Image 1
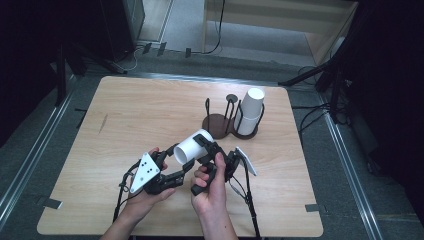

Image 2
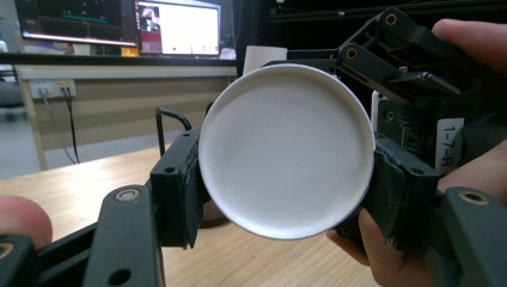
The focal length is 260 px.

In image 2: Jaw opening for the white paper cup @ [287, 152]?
5.9 centimeters

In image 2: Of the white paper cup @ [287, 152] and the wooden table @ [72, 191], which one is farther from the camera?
the wooden table

